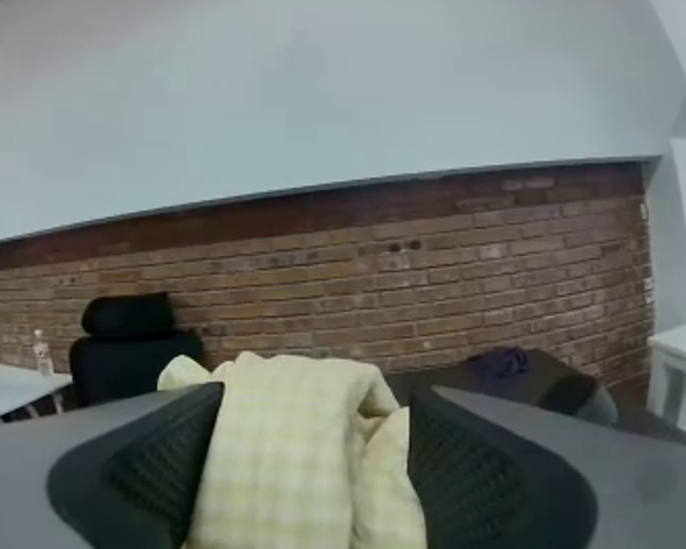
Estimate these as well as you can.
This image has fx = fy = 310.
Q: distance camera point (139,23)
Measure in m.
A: 0.910
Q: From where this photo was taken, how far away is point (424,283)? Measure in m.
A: 1.118
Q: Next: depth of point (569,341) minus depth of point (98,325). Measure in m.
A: 0.161
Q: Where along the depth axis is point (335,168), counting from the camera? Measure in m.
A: 0.973
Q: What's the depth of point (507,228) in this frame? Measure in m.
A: 1.093
